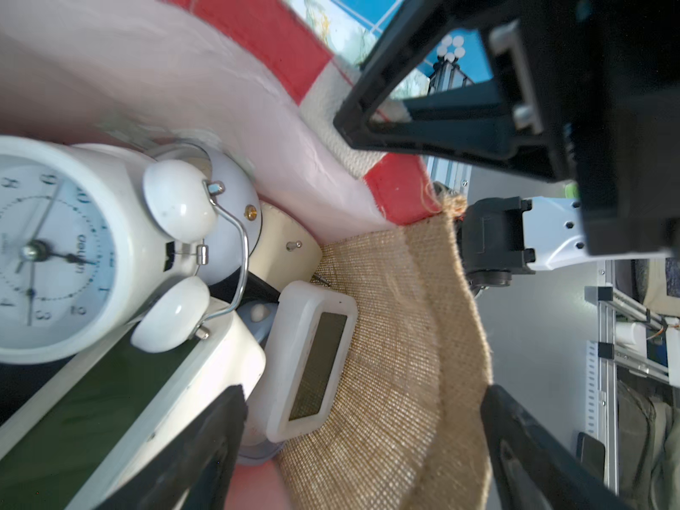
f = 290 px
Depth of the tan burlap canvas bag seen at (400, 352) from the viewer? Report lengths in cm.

18 centimeters

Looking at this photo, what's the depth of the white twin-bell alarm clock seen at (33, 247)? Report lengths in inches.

4 inches

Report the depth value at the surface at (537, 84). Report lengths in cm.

6 centimeters

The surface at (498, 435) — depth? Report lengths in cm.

8 centimeters

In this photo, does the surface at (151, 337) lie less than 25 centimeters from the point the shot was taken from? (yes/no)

yes

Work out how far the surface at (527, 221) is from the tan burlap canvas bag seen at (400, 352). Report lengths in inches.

7 inches

